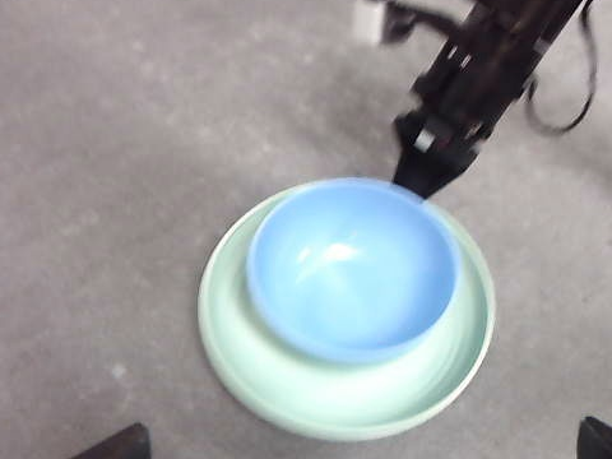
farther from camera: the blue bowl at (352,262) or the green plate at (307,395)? The blue bowl
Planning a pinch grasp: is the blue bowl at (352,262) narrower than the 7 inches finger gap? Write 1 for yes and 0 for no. 1
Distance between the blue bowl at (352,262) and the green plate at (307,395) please 12.7 centimetres
